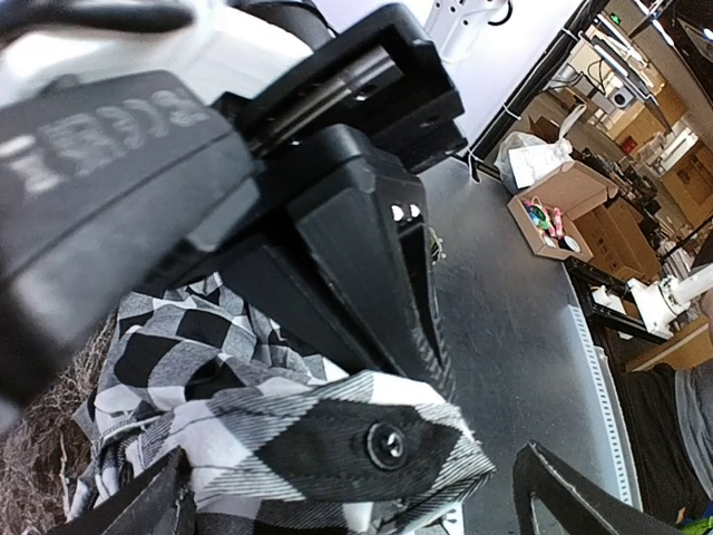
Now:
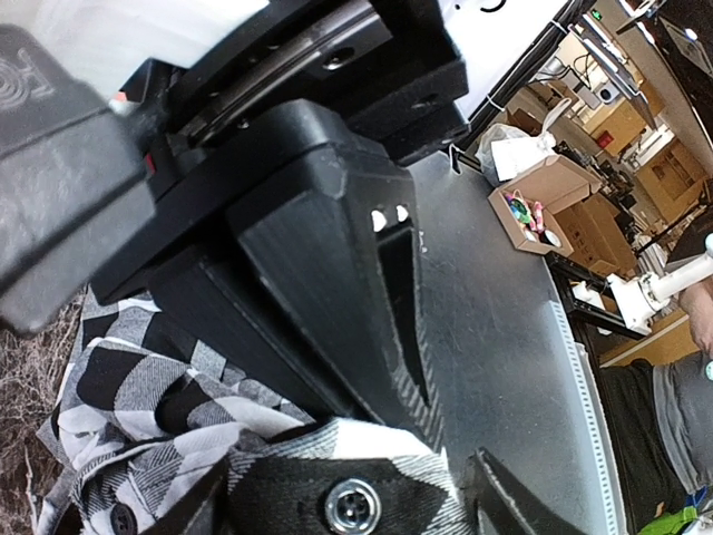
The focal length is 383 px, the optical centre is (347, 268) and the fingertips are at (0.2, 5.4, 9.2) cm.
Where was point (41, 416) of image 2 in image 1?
[77, 404]
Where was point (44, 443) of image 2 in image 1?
[79, 425]
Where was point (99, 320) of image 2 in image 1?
[135, 318]
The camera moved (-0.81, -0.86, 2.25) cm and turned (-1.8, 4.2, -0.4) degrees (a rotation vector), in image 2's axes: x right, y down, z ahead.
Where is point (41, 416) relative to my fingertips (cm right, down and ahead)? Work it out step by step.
Same point in image 1: (77, 404)
Lens distortion: too large to triangulate
Depth ≈ 20.4 cm
Right of the camera ≈ -22.5 cm
Down from the camera ≈ 10.8 cm
From the fingertips = (right, down, depth) − fingertips = (-22.5, 10.8, 20.4) − (0.2, 5.4, 9.2) = (-22.7, 5.4, 11.2) cm
If I closed now, would that point be between the fingertips? no
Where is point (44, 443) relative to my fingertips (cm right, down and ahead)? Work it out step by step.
Same point in image 1: (79, 425)
Lens distortion: too large to triangulate
Depth ≈ 18.7 cm
Right of the camera ≈ -21.0 cm
Down from the camera ≈ 12.0 cm
From the fingertips = (right, down, depth) − fingertips = (-21.0, 12.0, 18.7) − (0.2, 5.4, 9.2) = (-21.2, 6.6, 9.5) cm
If I closed now, would that point be between the fingertips? no
